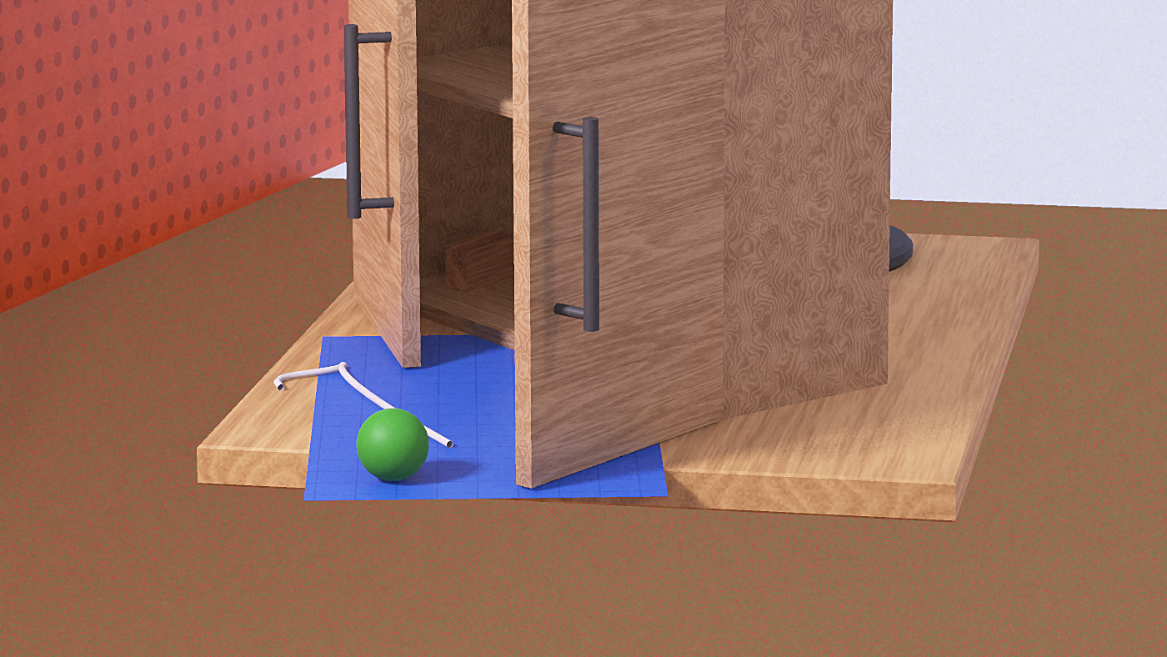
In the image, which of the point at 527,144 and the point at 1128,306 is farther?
the point at 1128,306

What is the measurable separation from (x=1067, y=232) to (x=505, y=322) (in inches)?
167.34

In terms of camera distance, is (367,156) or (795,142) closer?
(795,142)

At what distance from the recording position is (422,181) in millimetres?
3521

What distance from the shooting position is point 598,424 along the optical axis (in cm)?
305.9

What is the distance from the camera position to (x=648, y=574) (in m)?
5.745

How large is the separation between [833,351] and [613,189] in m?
0.288

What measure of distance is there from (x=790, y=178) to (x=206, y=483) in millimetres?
476

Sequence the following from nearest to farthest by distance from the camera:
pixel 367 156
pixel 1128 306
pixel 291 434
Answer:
pixel 291 434
pixel 367 156
pixel 1128 306

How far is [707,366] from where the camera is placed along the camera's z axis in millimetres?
3148

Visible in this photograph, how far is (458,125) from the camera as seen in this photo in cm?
353.1

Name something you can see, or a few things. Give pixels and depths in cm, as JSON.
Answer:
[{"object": "ball", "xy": [393, 444], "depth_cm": 301.0}]

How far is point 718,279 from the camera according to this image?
314.1cm

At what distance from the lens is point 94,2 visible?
284.38 inches

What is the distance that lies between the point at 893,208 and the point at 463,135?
13.927ft

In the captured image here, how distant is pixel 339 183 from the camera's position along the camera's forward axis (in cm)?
793.7

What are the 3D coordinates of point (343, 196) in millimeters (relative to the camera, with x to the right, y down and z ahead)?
(-430, -236, 7841)

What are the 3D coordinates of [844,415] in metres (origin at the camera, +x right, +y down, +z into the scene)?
(0.190, 0.063, 3.193)
